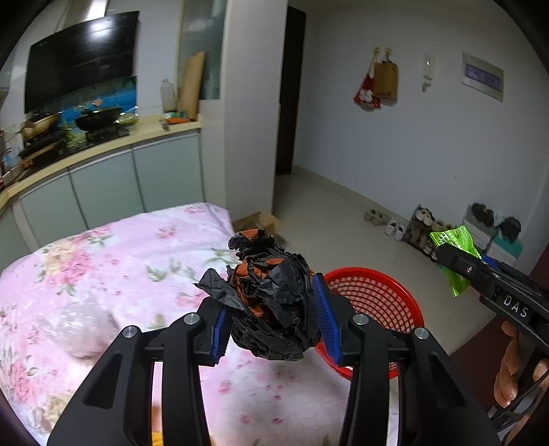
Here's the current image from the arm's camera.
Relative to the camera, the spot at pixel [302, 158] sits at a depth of 2370 millimeters.
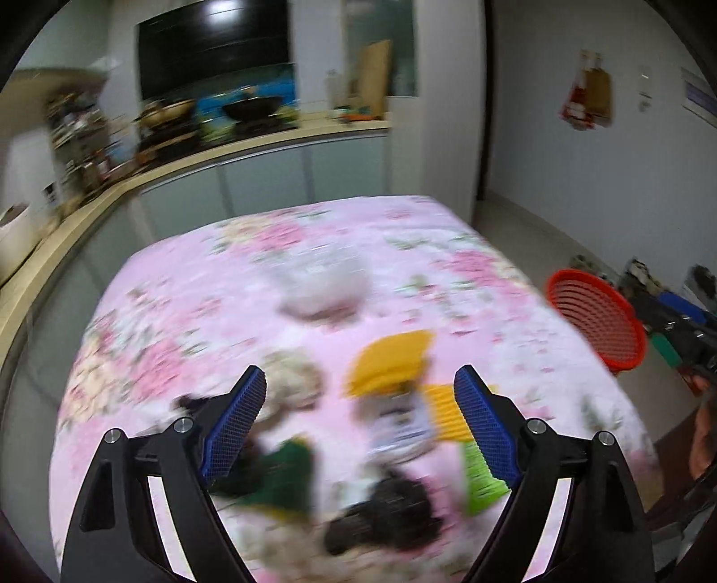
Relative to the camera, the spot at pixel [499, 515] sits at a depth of 131 millimeters.
